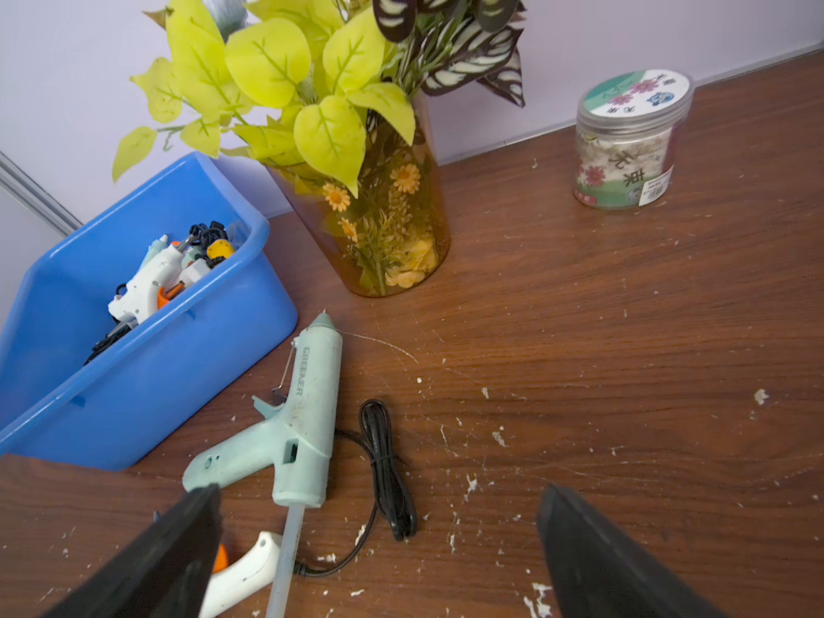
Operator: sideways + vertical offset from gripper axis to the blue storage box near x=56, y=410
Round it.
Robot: 27 centimeters left / 11 centimeters down.
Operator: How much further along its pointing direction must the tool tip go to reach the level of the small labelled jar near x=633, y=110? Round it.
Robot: 27 centimeters.
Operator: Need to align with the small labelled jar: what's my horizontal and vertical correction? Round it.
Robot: 22 centimeters right / 10 centimeters up.
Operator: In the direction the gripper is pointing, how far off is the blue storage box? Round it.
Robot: 16 centimeters.
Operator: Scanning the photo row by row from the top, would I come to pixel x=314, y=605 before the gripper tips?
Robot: No.
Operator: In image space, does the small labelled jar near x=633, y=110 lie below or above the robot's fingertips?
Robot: Above.
